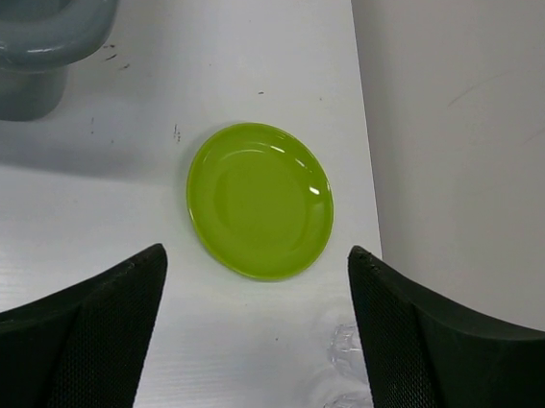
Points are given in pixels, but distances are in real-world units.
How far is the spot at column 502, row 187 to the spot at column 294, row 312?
Roughly 22.2 cm.
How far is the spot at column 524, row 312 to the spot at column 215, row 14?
Roughly 40.9 cm.
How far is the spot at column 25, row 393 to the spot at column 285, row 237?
Roughly 30.2 cm.
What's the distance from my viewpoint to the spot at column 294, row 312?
It's 35.2 cm away.
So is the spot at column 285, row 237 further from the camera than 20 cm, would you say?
Yes.
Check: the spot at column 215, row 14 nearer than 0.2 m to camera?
No.
